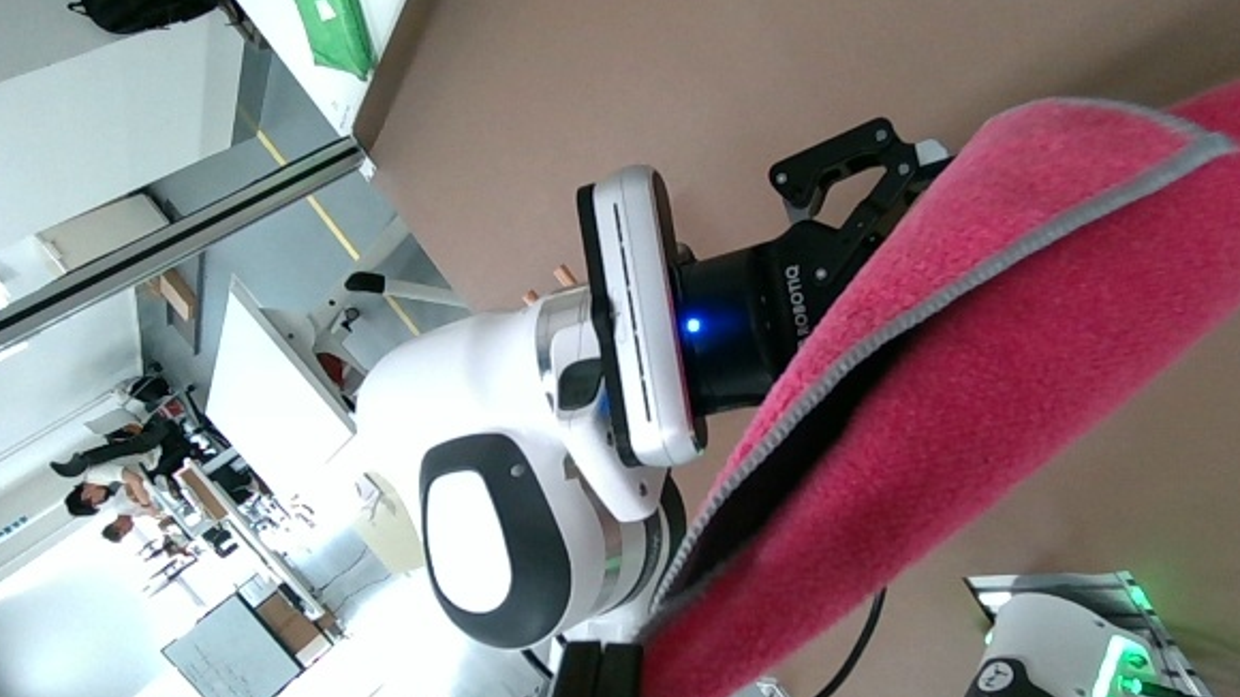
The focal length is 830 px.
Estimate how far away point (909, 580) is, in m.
1.02
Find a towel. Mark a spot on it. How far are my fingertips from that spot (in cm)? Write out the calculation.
Where the fingertips would meet: pixel (607, 691), depth ~ 16.4 cm
Towel: pixel (1091, 236), depth ~ 18.7 cm
Ahead = object depth - fingertip depth = 18.7 - 16.4 = 2.3 cm
Right of the fingertips ~ 10.9 cm
Down from the fingertips ~ -9.5 cm
Total distance = sqrt(ahead**2 + right**2 + down**2) = sqrt(2.3**2 + 10.9**2 + (-9.5)**2) = 14.6 cm
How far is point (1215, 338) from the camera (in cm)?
61.3
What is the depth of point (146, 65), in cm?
235.1
